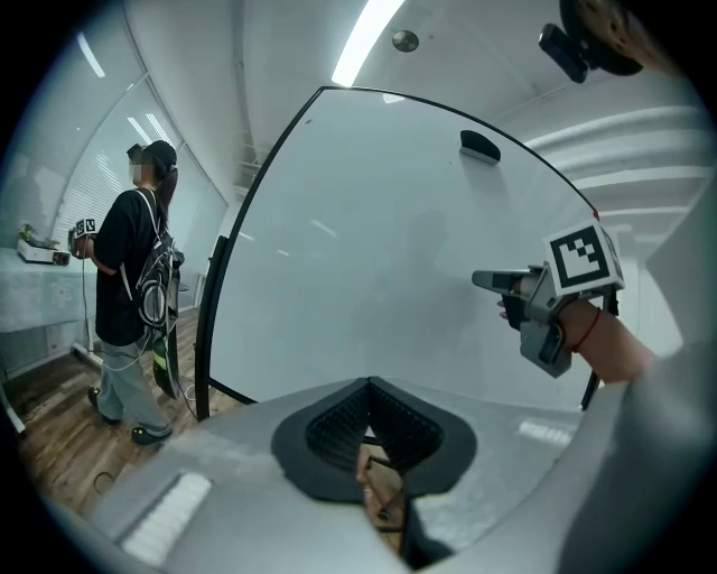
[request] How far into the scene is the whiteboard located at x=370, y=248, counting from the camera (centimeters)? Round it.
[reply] 30 centimeters
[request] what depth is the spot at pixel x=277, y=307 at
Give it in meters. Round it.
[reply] 0.29 meters
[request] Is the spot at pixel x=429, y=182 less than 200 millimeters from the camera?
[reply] No
